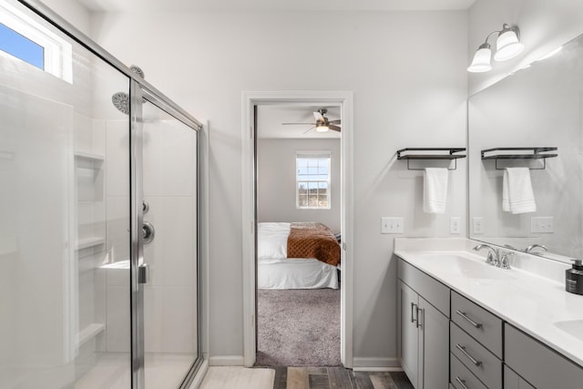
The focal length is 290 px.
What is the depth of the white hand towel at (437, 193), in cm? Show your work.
Endpoints: (436, 167), (435, 213)
True span ≈ 33.3 cm
Span in the image = √((436 - 435)² + (213 - 167)²) = 46 px
Distance = focal length × true span / span in the image = 290 × 33.3 / 46 = 209.9 cm
